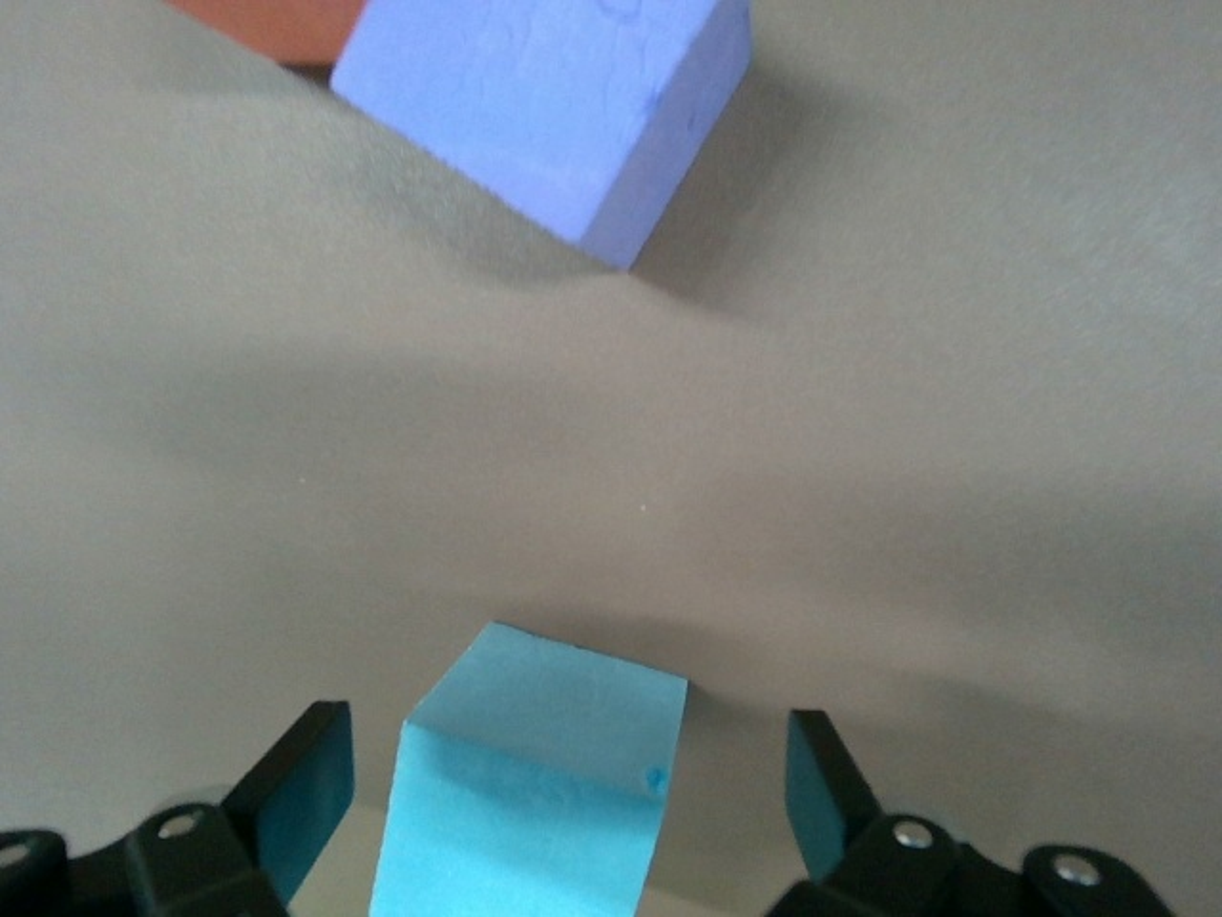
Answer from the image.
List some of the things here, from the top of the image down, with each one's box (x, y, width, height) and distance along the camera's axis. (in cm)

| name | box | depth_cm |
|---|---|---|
| light blue block | [332, 0, 418, 267] | 13.4 |
| light blue block | [370, 625, 317, 292] | 16.3 |

